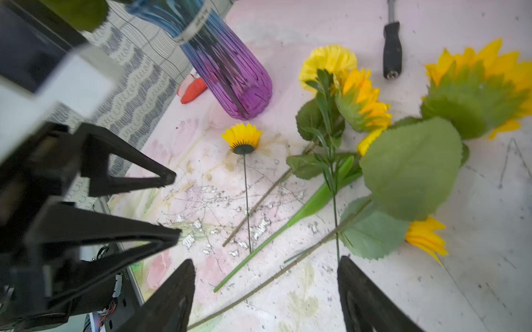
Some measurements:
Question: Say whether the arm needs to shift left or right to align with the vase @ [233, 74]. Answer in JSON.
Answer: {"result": "left"}

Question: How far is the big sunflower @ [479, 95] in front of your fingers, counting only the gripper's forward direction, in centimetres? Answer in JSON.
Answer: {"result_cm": 9.7}

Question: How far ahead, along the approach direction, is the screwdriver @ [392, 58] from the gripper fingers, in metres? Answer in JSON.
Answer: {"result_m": 0.219}

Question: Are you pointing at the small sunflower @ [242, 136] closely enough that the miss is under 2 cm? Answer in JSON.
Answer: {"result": false}

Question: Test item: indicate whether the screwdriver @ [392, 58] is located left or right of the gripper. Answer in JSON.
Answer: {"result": "right"}

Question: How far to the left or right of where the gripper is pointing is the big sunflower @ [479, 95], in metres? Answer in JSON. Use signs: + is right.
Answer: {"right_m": 0.175}

